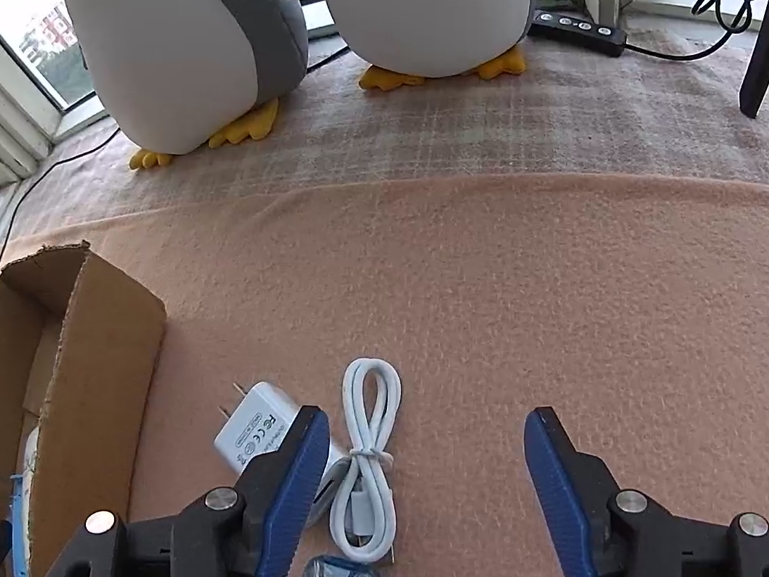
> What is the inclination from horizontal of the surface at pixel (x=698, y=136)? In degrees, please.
0°.
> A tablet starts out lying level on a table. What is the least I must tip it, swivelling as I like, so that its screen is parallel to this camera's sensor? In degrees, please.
33°.
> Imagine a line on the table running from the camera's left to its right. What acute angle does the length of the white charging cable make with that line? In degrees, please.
85°.
